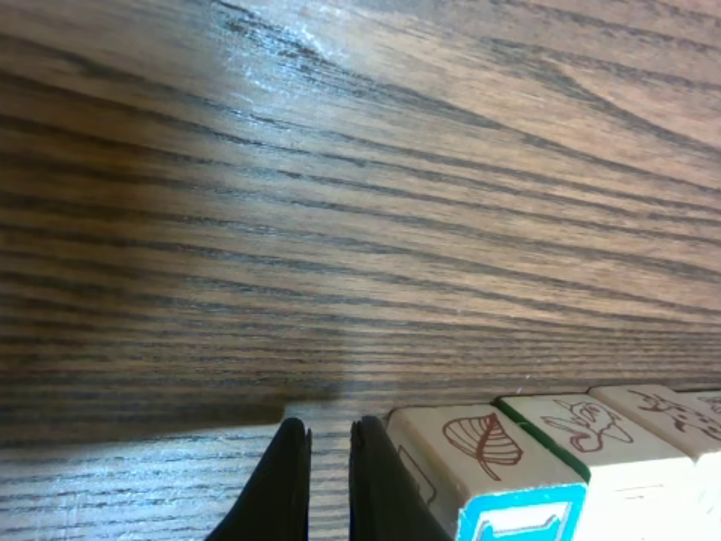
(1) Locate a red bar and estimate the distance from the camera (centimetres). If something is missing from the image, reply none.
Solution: none
(2) Point to a blue-faced block. If something is missing from the image, reply none.
Solution: column 479, row 453
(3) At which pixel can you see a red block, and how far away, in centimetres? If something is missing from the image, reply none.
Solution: none
(4) I need to know: is the spot at column 523, row 317 over 20 centimetres from the camera?
Solution: no
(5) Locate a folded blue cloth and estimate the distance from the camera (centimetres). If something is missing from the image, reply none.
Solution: none
